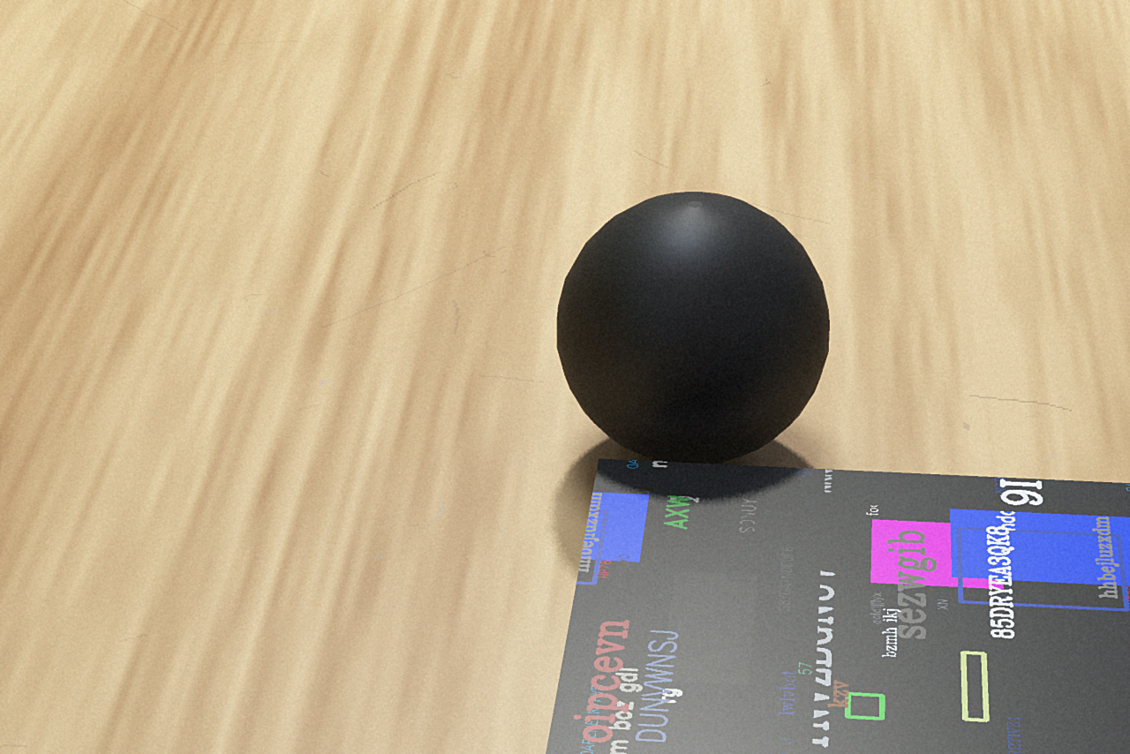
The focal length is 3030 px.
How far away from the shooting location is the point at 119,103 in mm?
607

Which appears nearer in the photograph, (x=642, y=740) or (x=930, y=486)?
(x=642, y=740)

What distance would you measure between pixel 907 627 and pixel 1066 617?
0.073 ft

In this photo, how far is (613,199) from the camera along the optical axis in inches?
22.31

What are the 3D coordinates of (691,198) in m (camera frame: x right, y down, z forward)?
(0.020, -0.028, 0.467)

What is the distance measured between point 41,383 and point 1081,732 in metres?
0.20

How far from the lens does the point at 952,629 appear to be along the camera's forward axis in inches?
16.31

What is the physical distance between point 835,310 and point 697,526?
9.8cm

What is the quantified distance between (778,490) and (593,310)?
4.0 centimetres

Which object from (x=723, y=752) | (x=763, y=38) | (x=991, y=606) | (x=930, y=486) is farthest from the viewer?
(x=763, y=38)

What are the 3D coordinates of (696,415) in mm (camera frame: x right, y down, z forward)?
(20, 6, 458)

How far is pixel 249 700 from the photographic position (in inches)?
16.64

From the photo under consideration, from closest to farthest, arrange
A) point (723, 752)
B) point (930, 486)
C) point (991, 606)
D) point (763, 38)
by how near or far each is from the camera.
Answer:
point (723, 752), point (991, 606), point (930, 486), point (763, 38)

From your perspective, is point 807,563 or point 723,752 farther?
point 807,563

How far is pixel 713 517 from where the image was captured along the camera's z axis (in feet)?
1.45

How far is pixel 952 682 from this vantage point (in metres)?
0.40

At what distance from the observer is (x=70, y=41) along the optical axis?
0.64m

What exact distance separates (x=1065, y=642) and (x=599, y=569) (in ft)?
0.22

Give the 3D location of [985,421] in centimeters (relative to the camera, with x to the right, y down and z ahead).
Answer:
(6.8, 0.7, 49.2)

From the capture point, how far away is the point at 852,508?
44.3 cm

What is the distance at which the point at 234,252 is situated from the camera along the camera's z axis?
1.797 feet

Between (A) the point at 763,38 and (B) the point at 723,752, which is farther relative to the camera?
(A) the point at 763,38

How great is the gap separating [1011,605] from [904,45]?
0.24 m
